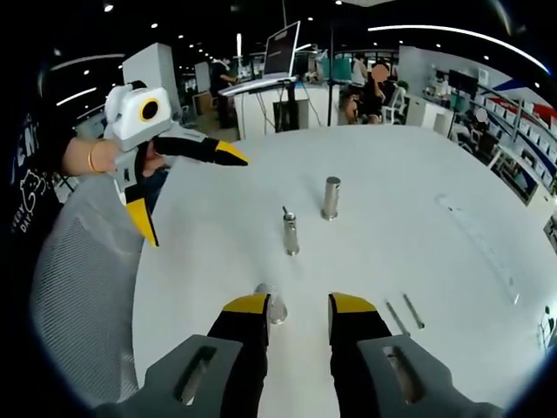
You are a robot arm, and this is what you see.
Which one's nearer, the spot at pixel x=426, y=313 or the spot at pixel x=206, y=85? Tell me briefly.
The spot at pixel x=426, y=313, by the look of it.
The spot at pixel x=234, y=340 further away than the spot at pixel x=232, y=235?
no
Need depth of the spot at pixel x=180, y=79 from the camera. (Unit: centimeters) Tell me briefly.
Its depth is about 282.1cm.
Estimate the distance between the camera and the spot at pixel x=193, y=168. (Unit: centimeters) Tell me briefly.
Roughly 43.2cm.
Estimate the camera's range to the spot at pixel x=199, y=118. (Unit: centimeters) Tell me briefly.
Roughly 381.5cm.
